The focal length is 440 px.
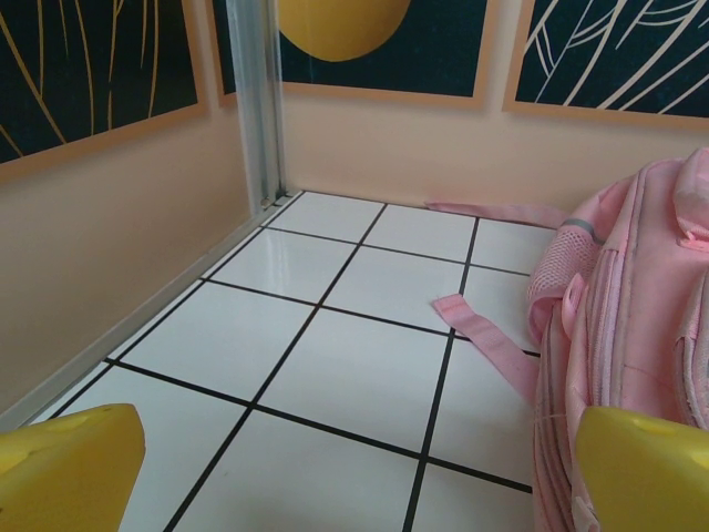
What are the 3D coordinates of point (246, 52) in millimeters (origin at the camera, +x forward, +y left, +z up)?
(457, 111, 227)

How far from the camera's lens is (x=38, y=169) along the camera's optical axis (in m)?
0.29

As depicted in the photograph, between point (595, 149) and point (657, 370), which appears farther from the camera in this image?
point (595, 149)

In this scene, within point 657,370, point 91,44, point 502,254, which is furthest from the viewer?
point 502,254

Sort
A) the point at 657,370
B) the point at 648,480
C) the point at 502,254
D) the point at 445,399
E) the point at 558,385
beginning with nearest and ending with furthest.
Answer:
the point at 648,480 < the point at 657,370 < the point at 558,385 < the point at 445,399 < the point at 502,254

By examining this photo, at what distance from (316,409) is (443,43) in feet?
1.21

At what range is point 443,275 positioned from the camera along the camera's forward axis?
14.42 inches

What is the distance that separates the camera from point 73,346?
334 mm

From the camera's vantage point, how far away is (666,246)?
231 millimetres

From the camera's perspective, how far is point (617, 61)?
0.39 metres

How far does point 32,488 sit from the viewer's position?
0.06 metres

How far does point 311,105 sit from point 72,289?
317 mm

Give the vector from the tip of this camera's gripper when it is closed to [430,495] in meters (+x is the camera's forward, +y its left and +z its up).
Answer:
(0.114, -0.036, -0.074)

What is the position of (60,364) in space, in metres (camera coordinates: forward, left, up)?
(0.325, 0.219, -0.072)

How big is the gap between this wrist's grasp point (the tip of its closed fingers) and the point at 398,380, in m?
0.18

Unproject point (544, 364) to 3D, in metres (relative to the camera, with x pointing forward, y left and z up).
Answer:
(0.240, -0.106, -0.052)

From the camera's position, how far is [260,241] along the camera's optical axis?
1.355ft

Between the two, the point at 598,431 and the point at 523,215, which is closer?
the point at 598,431

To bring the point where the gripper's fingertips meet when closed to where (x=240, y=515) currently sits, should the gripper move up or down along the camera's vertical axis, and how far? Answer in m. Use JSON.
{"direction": "down", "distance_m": 0.079}

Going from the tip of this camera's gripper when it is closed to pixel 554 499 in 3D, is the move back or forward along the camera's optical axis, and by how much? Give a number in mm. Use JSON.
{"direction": "forward", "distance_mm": 87}

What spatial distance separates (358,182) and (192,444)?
0.37 metres

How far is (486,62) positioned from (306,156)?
0.745ft

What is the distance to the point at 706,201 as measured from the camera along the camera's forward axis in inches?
9.33

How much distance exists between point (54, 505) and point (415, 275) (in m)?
0.32

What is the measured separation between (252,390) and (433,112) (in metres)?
0.34

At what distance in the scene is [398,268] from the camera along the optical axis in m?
0.37

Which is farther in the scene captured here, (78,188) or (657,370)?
(78,188)
